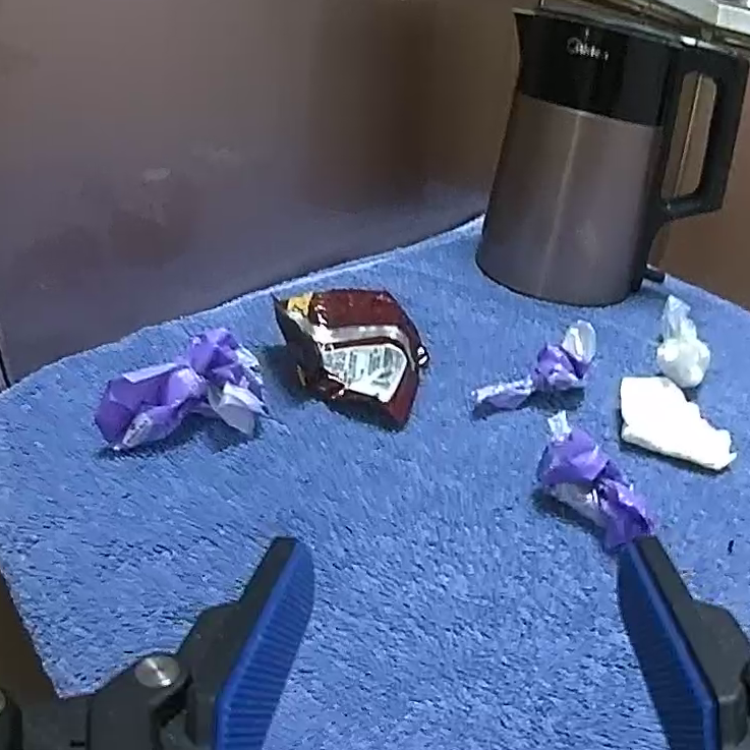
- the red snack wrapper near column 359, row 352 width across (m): 0.10
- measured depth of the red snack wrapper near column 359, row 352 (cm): 37
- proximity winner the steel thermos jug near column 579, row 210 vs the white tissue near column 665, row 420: white tissue
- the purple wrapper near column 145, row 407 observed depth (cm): 29
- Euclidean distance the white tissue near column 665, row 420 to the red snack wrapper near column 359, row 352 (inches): 8
